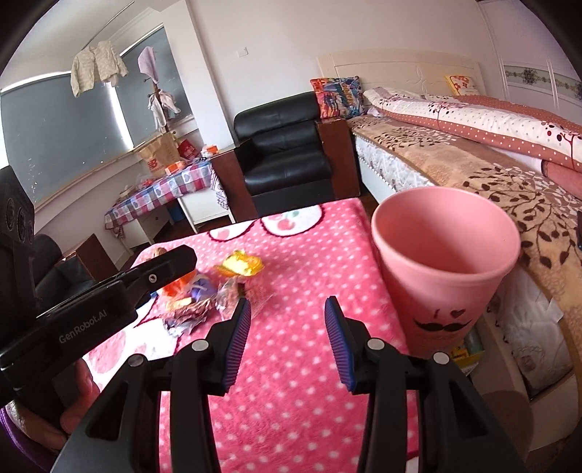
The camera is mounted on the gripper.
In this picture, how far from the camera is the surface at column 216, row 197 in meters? 1.5 meters
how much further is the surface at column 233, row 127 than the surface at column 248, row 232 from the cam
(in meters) 1.3 meters
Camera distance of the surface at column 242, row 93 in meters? 1.6 meters
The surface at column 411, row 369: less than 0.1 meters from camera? yep
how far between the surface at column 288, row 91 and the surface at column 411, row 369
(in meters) 2.1 meters
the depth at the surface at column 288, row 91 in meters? 1.6 meters
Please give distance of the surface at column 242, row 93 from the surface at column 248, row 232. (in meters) 1.9 meters
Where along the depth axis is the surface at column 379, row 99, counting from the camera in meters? 1.2 meters
